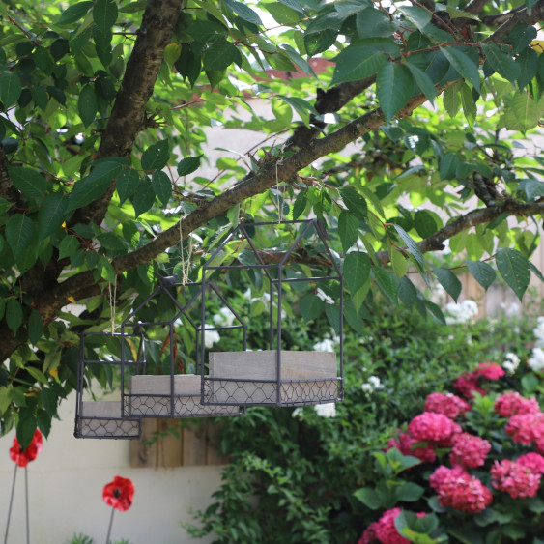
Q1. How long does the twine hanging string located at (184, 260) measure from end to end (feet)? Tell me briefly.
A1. Maybe 0.4 feet.

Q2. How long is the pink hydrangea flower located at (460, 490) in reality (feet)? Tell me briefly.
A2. It's about 0.6 feet long.

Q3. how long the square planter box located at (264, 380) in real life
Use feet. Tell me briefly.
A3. Around 0.7 feet long.

